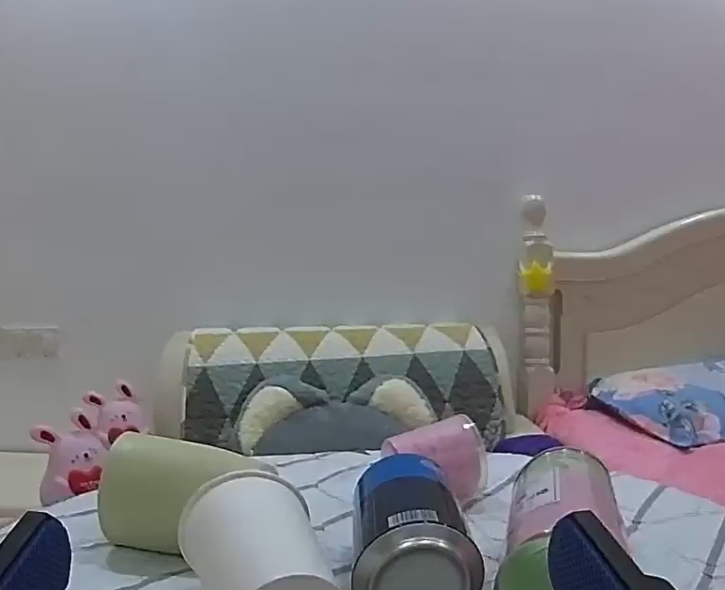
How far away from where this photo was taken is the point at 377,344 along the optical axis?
1.23 meters

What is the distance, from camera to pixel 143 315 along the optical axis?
1.30 meters

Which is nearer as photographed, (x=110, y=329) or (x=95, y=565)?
(x=95, y=565)

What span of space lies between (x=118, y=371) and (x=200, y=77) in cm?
74.1

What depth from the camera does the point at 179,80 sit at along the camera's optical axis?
129.0cm

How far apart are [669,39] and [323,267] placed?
47.14 inches

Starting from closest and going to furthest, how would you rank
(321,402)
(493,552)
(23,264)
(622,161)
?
(493,552), (321,402), (23,264), (622,161)

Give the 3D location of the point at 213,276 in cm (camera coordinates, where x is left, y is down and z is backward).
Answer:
(34.3, -4.5, -131.4)

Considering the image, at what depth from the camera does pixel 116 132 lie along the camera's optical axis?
128.4 cm

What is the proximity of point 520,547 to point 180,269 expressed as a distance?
1.20 meters

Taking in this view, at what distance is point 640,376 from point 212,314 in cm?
101.8

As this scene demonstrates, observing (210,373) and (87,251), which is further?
(87,251)

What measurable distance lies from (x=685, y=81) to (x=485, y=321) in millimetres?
934

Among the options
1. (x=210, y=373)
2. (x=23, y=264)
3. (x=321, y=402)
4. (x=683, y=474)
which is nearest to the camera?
(x=683, y=474)

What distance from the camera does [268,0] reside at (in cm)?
130.0

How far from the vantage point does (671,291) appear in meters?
1.37

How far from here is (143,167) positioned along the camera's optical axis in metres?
1.29

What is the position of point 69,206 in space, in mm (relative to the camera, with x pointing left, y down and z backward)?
(710, -231, -1281)

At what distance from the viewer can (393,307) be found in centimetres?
134.6

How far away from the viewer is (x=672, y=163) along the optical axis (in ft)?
4.58

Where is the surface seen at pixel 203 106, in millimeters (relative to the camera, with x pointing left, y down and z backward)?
(369, -455, -1298)

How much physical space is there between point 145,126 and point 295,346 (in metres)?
0.65

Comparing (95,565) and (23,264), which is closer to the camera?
(95,565)
